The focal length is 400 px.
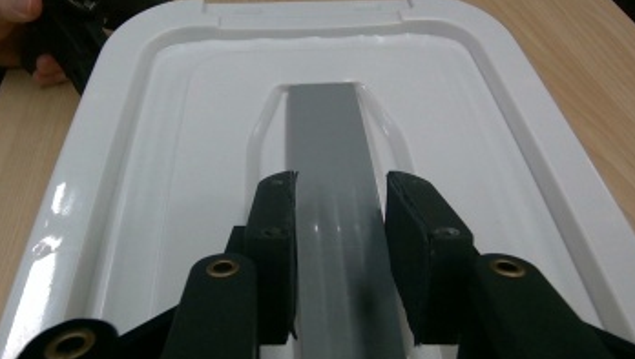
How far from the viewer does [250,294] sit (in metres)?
0.063

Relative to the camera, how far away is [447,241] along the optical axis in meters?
0.074

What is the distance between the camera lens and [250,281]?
2.60 inches

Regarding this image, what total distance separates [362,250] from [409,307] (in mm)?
20

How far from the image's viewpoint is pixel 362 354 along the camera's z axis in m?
0.086

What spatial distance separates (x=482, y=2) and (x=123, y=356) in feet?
1.533

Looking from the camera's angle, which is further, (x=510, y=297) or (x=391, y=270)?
(x=391, y=270)

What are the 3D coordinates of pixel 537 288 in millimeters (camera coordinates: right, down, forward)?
(37, 18, 66)

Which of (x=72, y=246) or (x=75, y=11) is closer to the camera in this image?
(x=72, y=246)

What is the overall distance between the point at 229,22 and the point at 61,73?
0.219 m

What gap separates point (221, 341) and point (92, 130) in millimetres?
106

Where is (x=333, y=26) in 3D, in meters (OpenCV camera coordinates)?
(0.007, -0.068, 0.176)

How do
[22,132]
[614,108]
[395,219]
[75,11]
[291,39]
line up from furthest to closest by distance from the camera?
1. [614,108]
2. [22,132]
3. [75,11]
4. [291,39]
5. [395,219]

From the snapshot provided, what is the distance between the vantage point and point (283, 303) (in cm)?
7.8

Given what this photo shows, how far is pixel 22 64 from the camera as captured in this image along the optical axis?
320 millimetres

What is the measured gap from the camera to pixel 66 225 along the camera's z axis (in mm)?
100

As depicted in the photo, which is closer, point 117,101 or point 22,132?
point 117,101

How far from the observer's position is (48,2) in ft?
0.822

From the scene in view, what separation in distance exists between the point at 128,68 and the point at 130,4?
0.175m

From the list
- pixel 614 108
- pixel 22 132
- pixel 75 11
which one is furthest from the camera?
pixel 614 108

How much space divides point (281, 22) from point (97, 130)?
0.092m

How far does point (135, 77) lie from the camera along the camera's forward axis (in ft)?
0.509

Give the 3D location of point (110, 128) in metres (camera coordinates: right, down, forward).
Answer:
(-0.069, -0.017, 0.130)
